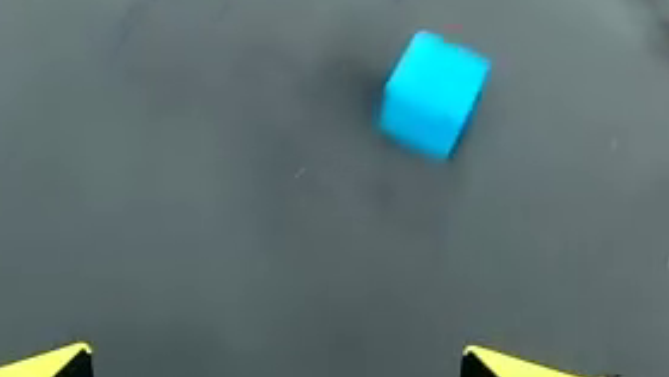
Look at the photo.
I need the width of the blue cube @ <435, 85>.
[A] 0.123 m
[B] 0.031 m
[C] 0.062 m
B
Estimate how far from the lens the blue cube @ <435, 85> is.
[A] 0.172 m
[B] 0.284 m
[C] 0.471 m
A
